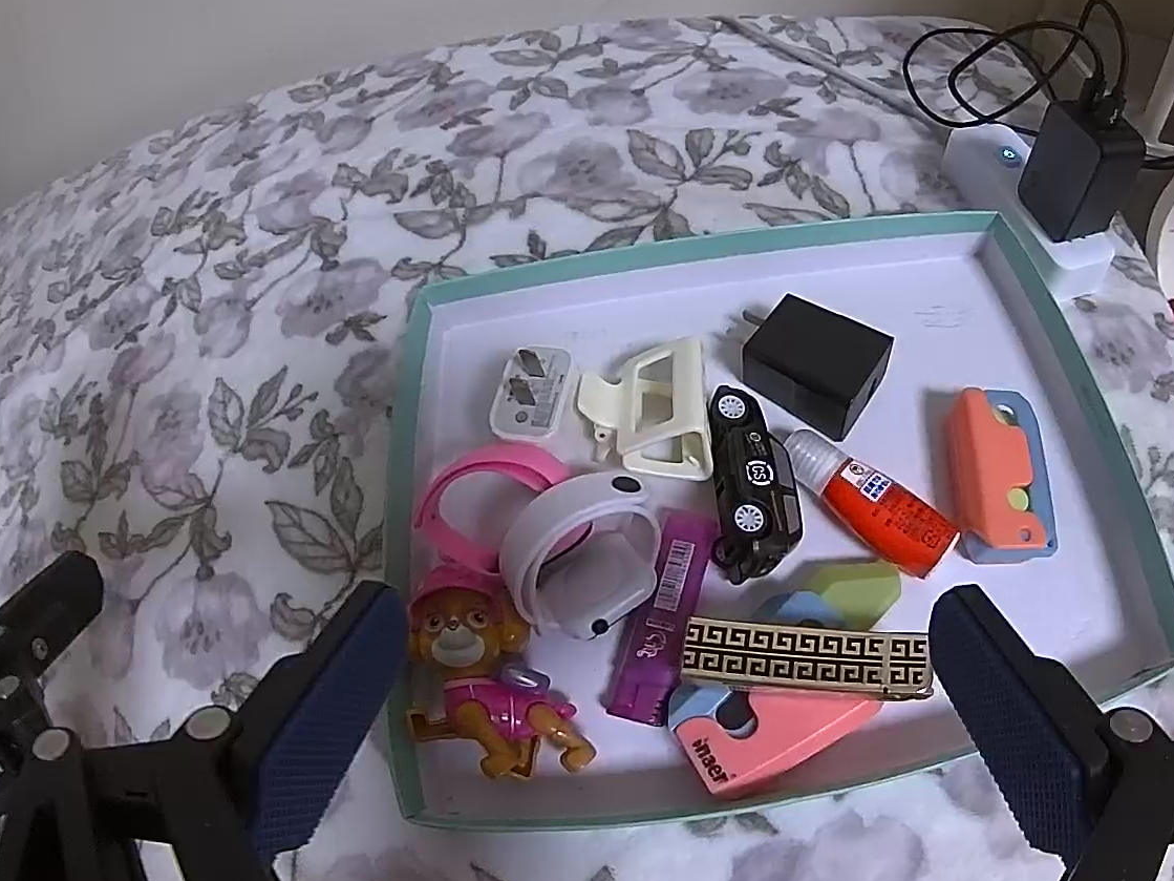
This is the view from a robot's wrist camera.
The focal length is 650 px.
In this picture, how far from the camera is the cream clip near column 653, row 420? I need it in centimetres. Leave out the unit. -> 23.8
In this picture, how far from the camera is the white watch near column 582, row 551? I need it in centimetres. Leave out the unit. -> 22.2
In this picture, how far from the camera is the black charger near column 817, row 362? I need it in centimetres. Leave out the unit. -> 24.8
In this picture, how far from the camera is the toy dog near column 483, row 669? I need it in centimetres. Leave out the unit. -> 19.5
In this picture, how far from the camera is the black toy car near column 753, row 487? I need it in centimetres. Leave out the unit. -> 21.8
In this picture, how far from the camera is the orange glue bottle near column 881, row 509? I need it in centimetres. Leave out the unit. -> 22.1
